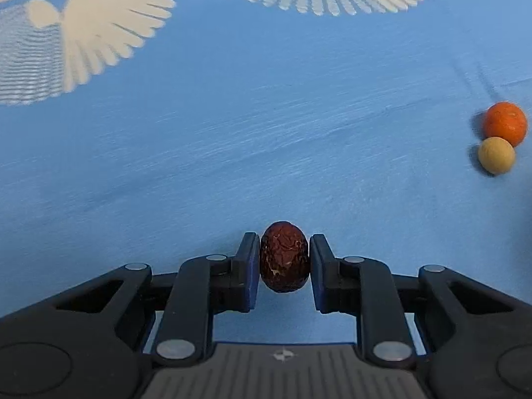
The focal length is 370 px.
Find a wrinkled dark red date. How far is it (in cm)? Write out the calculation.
Pixel: (285, 268)
Opposite edges: (284, 222), (284, 292)
Apparent size = 292 − 222 = 70 px
Real size ≈ 2.8 cm
Depth = focal length × real size / apparent size = 370 × 2.8 / 70 = 14.8 cm
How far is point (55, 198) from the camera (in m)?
0.212
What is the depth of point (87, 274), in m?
0.186
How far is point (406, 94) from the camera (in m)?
0.266
